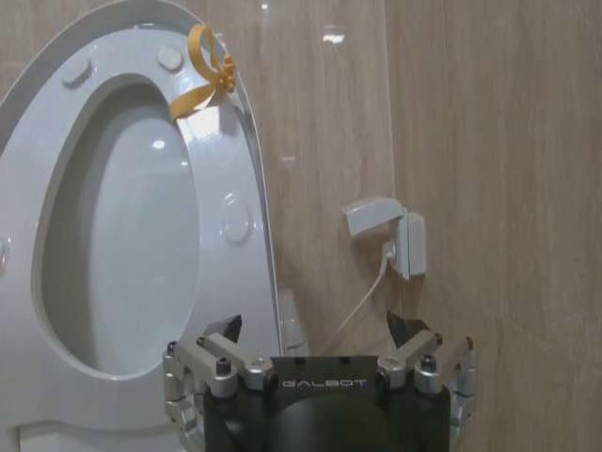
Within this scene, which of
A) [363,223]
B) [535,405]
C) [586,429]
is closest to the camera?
[586,429]

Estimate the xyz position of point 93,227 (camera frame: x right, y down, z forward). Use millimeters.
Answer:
(-300, -6, 426)

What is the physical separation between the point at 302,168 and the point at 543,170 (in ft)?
1.37

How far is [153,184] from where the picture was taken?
43.7 centimetres

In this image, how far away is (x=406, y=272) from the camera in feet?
1.95

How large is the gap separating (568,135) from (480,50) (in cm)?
15.6

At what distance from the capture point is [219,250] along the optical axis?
35.8 centimetres

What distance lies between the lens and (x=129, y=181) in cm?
43.6

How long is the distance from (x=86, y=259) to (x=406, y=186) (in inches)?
22.85

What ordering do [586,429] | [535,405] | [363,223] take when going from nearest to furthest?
[586,429]
[535,405]
[363,223]

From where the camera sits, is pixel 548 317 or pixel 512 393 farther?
pixel 512 393

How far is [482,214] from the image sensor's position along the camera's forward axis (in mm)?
412

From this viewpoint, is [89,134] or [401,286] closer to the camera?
[89,134]

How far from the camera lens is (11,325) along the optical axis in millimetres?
346

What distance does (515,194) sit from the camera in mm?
348

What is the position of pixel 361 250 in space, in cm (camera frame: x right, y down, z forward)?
(12.0, 2.7, 64.2)

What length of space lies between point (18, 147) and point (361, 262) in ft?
1.87

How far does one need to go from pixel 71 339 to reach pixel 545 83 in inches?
23.10

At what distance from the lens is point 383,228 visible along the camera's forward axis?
0.64 metres

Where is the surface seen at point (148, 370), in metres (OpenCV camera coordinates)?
(-0.182, 0.120, 0.350)

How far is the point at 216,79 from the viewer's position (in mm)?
393

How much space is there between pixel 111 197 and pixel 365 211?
43.2 cm
